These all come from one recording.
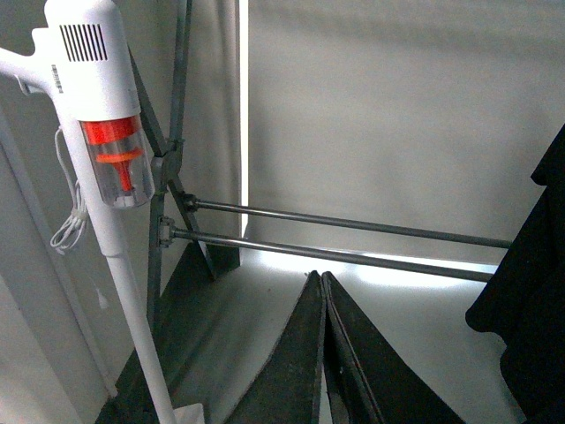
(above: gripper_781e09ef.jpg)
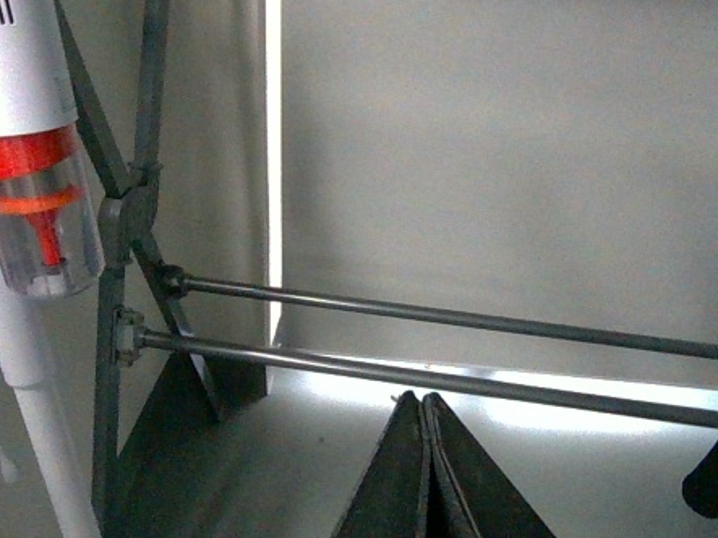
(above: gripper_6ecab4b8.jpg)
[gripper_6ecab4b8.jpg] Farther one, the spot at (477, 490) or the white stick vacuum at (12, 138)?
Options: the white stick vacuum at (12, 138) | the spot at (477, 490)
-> the white stick vacuum at (12, 138)
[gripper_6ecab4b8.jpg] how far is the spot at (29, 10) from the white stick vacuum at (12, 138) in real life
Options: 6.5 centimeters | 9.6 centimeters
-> 9.6 centimeters
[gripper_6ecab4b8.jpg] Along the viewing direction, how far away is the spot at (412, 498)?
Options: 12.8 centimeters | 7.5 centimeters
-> 7.5 centimeters
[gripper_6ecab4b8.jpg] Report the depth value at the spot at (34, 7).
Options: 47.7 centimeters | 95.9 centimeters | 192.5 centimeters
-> 47.7 centimeters
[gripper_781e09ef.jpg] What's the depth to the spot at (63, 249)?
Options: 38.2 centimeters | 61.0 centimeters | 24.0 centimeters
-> 61.0 centimeters
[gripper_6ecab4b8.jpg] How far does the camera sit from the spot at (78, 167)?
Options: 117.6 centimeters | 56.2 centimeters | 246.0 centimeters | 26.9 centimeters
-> 56.2 centimeters
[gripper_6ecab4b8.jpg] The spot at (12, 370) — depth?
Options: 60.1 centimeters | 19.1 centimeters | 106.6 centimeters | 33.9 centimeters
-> 60.1 centimeters
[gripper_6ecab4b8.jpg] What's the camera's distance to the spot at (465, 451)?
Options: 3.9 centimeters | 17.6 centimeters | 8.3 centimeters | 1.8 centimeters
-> 8.3 centimeters
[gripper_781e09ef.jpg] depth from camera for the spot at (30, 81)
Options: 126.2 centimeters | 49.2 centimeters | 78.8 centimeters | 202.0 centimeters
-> 49.2 centimeters
